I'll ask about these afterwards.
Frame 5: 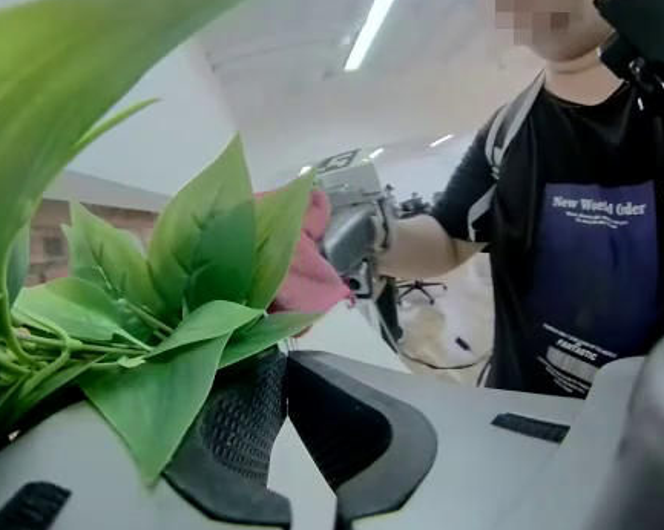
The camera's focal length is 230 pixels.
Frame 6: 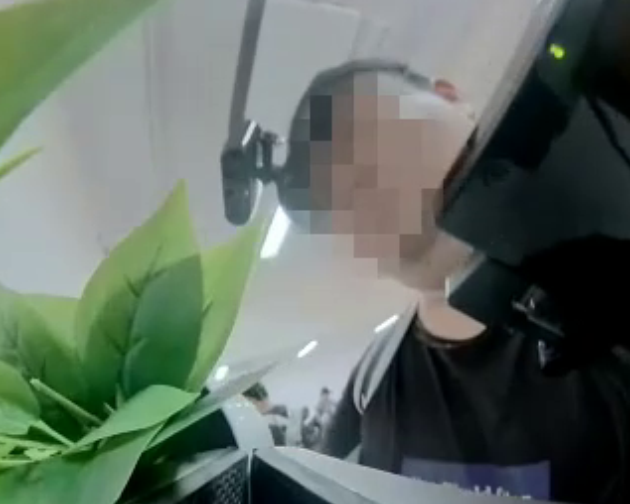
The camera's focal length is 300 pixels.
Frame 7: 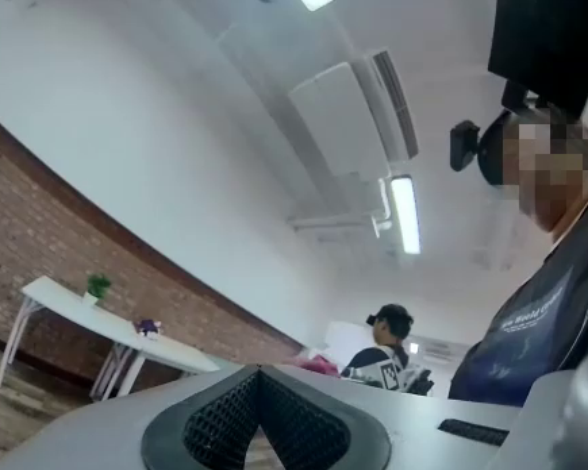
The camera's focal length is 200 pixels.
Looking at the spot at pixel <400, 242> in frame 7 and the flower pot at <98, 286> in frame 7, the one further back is the spot at pixel <400, 242> in frame 7.
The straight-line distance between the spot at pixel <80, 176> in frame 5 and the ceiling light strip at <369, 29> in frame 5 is 267 cm.
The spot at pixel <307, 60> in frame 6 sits 152 cm from the camera.
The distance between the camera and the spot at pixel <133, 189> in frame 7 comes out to 139 cm.
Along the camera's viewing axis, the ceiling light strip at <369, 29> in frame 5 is 160 cm out.
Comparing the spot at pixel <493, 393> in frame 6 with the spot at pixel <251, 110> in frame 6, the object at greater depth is the spot at pixel <251, 110> in frame 6.
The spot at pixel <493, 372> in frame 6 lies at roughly 22 cm from the camera.
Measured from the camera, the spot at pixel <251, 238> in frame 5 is 10 cm away.
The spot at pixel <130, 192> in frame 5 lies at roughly 28 cm from the camera.
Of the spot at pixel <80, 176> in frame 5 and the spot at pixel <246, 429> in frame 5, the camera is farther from the spot at pixel <80, 176> in frame 5.
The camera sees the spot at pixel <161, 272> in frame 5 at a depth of 9 cm.
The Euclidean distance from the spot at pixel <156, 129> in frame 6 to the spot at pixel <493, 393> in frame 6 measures 209 cm.
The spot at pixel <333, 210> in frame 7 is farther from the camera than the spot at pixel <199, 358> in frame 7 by 141 cm.
